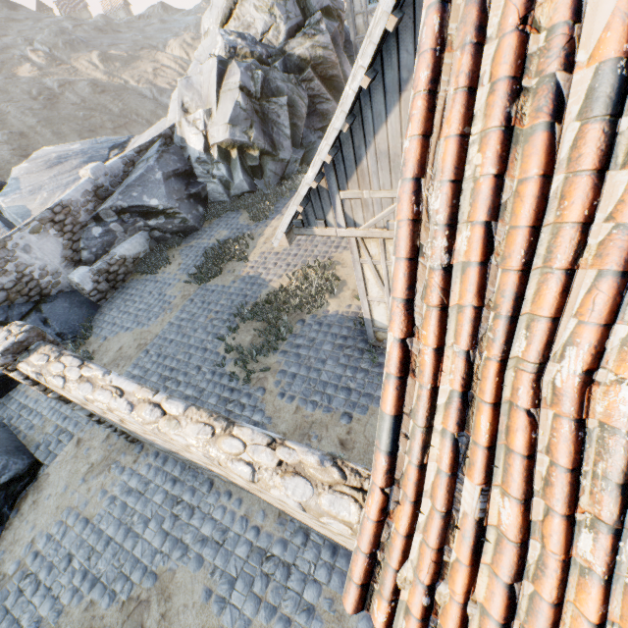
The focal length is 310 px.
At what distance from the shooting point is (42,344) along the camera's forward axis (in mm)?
4766

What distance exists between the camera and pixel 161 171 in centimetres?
1215

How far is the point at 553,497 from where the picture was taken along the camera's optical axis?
146 cm

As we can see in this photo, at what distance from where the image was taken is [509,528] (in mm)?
1547

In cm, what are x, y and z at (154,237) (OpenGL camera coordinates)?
(-628, 300, -1238)

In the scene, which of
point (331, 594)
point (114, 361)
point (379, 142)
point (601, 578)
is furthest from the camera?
point (114, 361)

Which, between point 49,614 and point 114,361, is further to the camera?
point 114,361

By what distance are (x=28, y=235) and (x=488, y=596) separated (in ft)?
42.9

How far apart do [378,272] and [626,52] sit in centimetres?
401

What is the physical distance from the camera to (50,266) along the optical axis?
1016cm

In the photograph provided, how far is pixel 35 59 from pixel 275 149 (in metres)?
60.5

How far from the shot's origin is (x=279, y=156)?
13.4 m

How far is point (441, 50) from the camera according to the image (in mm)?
1622

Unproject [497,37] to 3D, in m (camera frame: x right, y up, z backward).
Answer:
(0.89, 1.33, -1.51)

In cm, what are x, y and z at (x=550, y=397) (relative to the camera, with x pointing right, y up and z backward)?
(112, -40, -148)

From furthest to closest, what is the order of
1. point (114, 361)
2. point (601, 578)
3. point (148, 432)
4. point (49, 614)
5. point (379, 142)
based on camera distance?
point (114, 361)
point (49, 614)
point (148, 432)
point (379, 142)
point (601, 578)

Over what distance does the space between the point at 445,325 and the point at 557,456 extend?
2.52ft

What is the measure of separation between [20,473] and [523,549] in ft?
30.0

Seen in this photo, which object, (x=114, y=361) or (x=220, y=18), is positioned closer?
(x=114, y=361)

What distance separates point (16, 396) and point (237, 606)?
867 centimetres

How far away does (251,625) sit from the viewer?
4.32 m

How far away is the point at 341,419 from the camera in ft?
19.6
